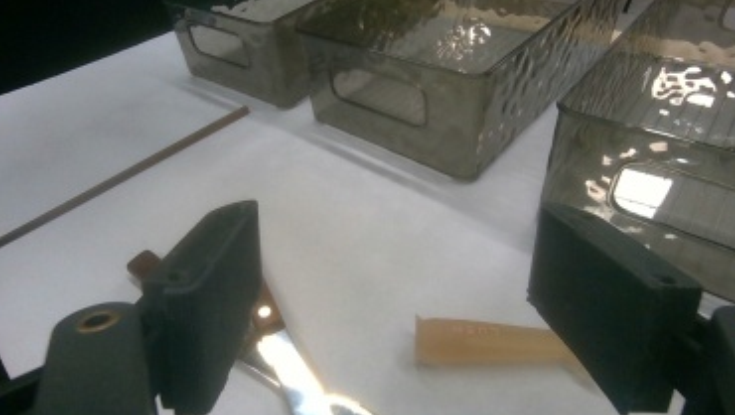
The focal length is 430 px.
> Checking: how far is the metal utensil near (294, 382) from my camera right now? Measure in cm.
19.3 centimetres.
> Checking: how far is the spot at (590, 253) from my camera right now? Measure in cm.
8.0 centimetres.
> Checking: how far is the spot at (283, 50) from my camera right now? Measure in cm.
34.1 centimetres.
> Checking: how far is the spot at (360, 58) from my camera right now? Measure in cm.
27.8 centimetres.
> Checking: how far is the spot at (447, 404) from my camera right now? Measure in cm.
18.4 centimetres.
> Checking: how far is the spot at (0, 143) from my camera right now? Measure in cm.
37.4 centimetres.
